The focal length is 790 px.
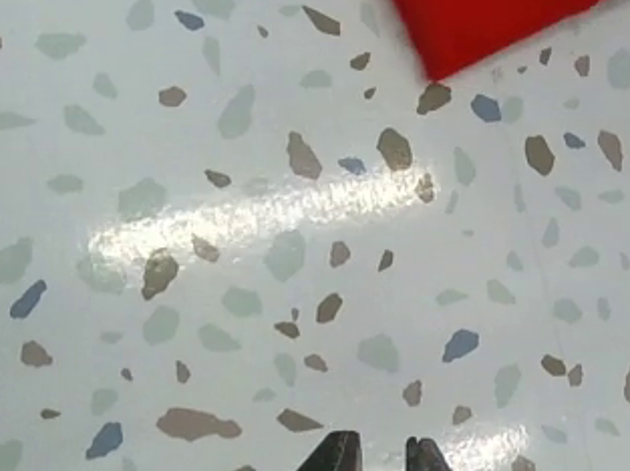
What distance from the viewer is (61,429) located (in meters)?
0.292

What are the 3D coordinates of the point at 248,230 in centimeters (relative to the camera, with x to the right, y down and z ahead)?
(-2.5, -0.1, 31.9)

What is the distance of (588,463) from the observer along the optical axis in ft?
1.120

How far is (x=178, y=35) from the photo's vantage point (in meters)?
0.324

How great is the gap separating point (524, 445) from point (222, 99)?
0.195 meters

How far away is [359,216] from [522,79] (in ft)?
0.340

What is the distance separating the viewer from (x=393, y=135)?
34.0 centimetres

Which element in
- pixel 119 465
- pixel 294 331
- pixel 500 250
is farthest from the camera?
pixel 500 250

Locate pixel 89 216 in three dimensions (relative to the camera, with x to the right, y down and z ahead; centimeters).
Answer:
(-8.2, -0.6, 30.5)

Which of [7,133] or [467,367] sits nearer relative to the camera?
[7,133]

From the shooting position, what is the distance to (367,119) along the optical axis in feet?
1.110

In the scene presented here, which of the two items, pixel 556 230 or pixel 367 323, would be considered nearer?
pixel 367 323

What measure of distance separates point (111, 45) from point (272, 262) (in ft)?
0.331

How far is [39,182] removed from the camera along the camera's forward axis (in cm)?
30.3

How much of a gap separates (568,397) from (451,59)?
0.160m

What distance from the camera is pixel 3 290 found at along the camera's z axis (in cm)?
29.4

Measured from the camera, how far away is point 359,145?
1.102 ft

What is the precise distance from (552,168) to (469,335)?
0.089 meters

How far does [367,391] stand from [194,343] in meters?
0.072

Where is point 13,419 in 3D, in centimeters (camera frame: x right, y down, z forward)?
(-10.6, 6.6, 28.8)

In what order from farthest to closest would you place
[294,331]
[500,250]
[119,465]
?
[500,250] → [294,331] → [119,465]

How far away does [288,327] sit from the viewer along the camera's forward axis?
317 millimetres
